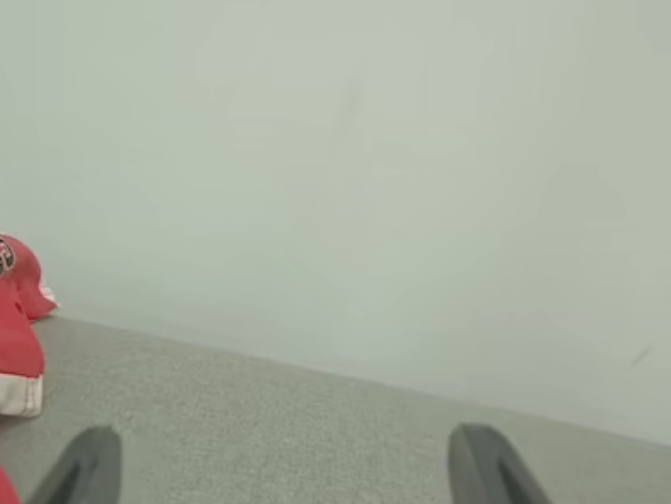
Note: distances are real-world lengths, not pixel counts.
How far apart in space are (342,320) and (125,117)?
0.704 feet

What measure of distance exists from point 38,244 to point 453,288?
0.312 metres

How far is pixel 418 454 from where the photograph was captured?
387mm

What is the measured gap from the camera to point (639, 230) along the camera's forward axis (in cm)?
60.8

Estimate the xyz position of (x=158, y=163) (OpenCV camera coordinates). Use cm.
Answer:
(-12.7, -6.2, 59.2)

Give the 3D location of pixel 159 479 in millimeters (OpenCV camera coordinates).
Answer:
(-71, 91, 318)

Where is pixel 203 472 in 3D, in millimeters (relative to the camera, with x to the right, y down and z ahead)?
(-54, 91, 329)

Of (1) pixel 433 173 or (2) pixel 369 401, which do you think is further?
(1) pixel 433 173

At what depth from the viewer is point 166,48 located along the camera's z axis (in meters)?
0.572

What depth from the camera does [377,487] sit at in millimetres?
347

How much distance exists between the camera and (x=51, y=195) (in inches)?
23.54

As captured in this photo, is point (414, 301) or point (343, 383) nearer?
point (343, 383)

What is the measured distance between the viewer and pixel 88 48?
0.572 metres

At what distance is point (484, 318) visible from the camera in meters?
0.627

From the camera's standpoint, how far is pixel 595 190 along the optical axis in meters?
0.600

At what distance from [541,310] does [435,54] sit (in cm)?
20.1

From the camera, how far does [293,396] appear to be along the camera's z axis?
41.7 cm

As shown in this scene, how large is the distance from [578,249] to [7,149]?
417 mm

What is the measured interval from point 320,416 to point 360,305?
0.228 meters

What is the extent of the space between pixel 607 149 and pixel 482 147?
85 mm
